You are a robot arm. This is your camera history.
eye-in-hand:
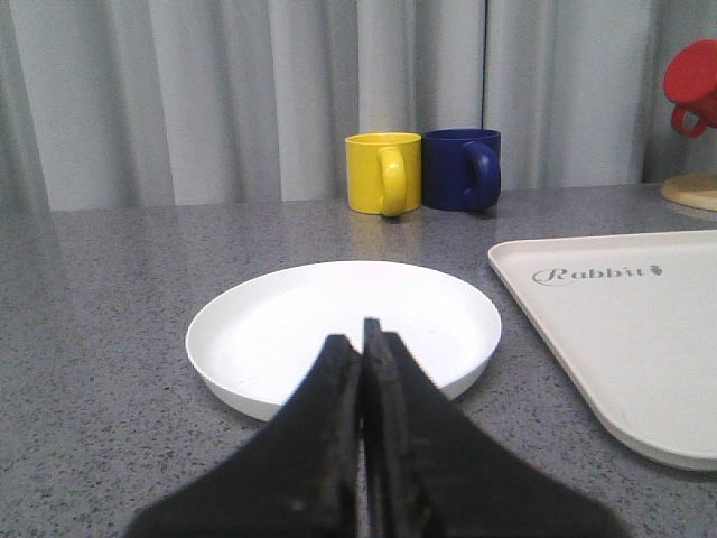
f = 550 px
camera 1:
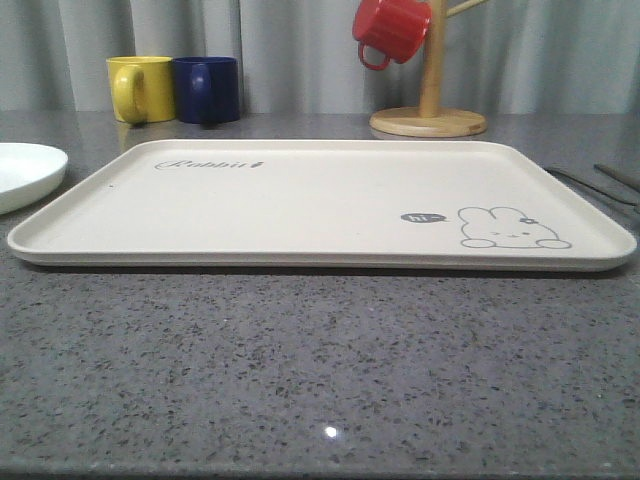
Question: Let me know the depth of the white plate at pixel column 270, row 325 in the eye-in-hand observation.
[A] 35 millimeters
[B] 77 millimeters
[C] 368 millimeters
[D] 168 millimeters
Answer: [C] 368 millimeters

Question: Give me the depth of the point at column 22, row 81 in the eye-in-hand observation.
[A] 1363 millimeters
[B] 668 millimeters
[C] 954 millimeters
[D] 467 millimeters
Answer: [B] 668 millimeters

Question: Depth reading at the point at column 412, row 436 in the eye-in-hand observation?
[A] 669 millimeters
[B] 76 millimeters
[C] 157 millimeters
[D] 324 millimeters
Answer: [B] 76 millimeters

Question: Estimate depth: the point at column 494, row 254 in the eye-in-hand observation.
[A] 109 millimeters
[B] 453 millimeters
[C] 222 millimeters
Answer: [B] 453 millimeters

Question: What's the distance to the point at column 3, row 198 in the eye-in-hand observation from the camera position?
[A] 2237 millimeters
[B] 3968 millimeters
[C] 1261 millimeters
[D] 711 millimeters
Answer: [D] 711 millimeters

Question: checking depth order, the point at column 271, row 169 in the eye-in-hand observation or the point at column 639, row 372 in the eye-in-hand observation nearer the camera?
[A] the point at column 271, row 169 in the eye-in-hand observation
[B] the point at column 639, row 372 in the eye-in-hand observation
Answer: [B] the point at column 639, row 372 in the eye-in-hand observation

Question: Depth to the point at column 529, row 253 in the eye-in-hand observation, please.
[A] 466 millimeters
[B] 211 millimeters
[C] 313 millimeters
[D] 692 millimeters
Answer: [A] 466 millimeters

